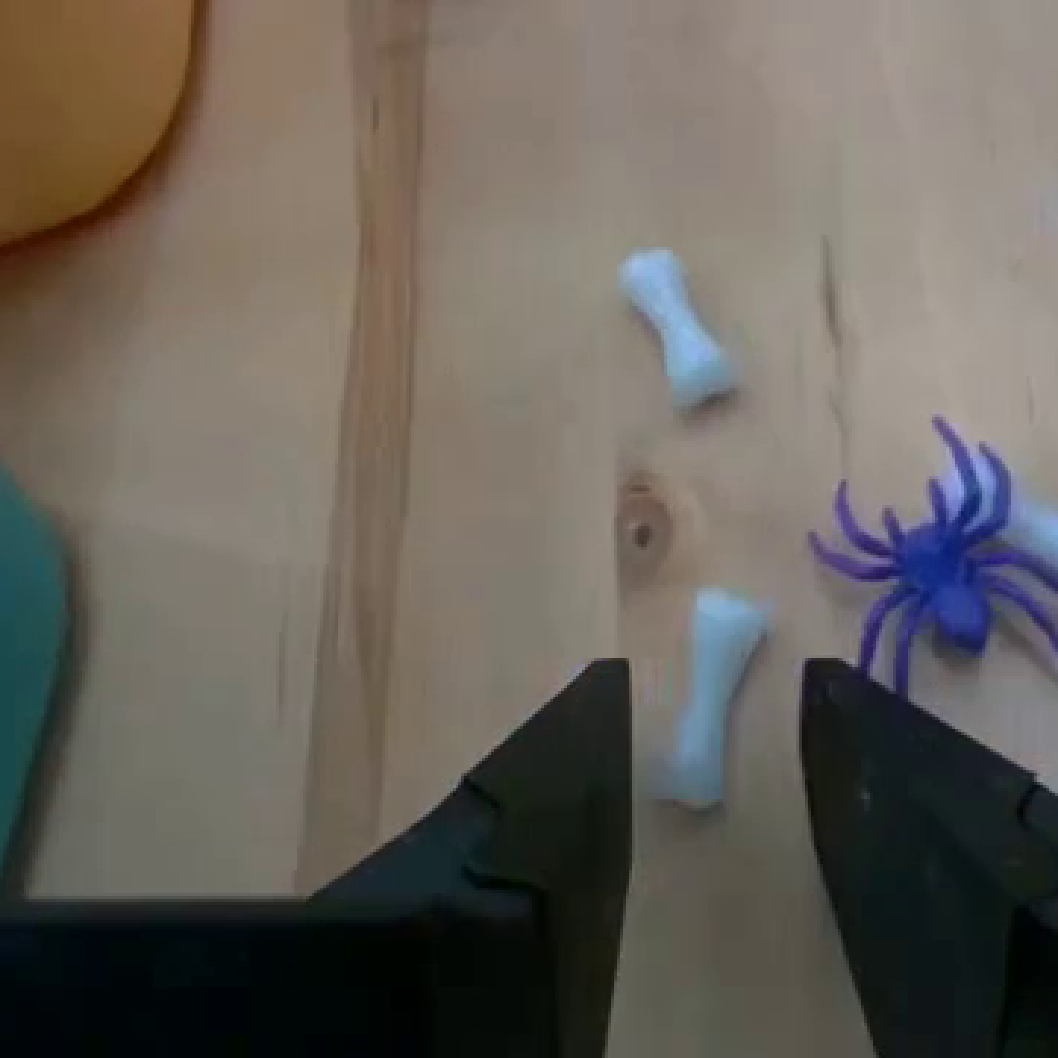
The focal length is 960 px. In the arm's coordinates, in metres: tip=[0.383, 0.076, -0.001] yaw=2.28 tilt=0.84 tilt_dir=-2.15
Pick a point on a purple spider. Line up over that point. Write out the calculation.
Purple spider: at (950, 574)
Going straight down, the gripper lands at: (728, 711)
Error right in the picture ≈ 0.027 m
Error up in the picture ≈ 0.013 m
Picture right, in the arm's axes = (cos(yaw), sin(yaw)) = (cos(2.28), sin(2.28)) = (-0.651, 0.759)
Picture up, in the arm's axes = (-sin(yaw), cos(yaw)) = (-0.759, -0.651)
Move = error right × picture right + error up × picture up = 0.027 × (-0.651, 0.759) + 0.013 × (-0.759, -0.651) = (-0.027, 0.012) m
New position = tip + move = (0.383, 0.076) + (-0.027, 0.012) = (0.356, 0.088) m
Distance to move = √((-0.027)² + 0.012²) = 0.030 m
Lined up before moving (within 0.02 m)? 0.030 ≥ 0.02, so no
